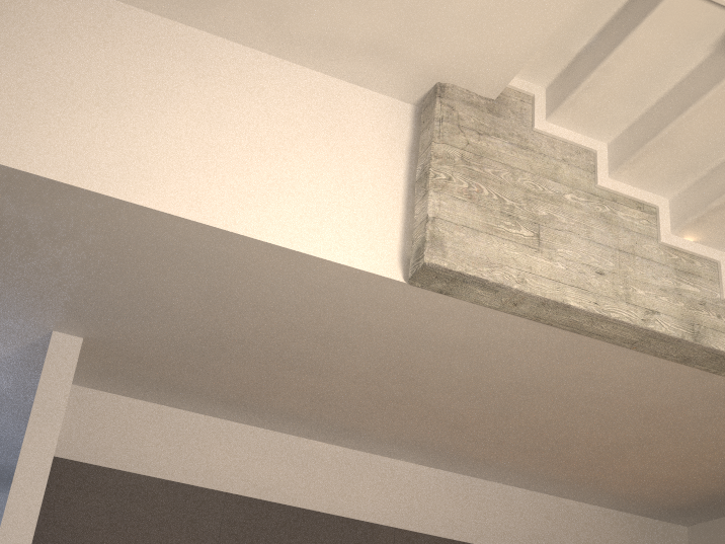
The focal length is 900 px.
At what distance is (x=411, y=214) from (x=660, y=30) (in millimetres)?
1070

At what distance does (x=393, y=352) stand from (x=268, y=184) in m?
1.00

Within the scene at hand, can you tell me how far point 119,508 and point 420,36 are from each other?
96.3 inches

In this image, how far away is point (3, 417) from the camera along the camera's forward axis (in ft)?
16.8

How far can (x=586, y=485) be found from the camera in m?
5.18

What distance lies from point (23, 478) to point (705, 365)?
2.85 m

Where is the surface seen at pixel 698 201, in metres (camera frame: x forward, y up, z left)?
(3.59, 0.27, -1.31)

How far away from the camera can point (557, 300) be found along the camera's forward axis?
10.9 feet

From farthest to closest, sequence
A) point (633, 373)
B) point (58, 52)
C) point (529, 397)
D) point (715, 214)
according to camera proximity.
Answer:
point (529, 397)
point (633, 373)
point (715, 214)
point (58, 52)

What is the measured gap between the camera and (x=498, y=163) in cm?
351

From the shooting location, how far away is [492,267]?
3276 millimetres

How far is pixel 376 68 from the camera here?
3.55m

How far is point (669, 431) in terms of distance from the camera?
4334mm

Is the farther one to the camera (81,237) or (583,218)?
(583,218)

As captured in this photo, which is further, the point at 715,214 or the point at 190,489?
the point at 190,489

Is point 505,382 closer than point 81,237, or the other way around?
point 81,237

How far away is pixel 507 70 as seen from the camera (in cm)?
351

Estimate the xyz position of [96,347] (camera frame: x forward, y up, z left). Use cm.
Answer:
(411, -35, 124)

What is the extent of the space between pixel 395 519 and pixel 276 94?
8.45ft

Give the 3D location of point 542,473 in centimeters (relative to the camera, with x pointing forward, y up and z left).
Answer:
(507, -114, -102)

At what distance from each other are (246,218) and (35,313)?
1.27m

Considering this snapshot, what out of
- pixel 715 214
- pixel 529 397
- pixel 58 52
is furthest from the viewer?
pixel 529 397

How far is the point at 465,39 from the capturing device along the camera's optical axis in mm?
3387
